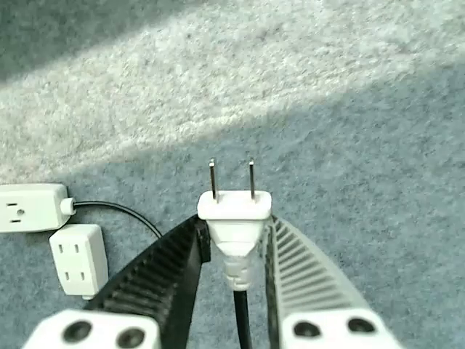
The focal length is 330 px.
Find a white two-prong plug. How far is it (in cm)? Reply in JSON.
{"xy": [234, 214], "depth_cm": 12.1}
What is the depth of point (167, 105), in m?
0.213
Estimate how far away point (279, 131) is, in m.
0.212
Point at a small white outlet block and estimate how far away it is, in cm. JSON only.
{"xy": [73, 257], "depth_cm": 23.5}
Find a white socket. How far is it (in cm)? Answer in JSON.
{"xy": [29, 207], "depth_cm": 22.4}
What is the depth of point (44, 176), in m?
0.236
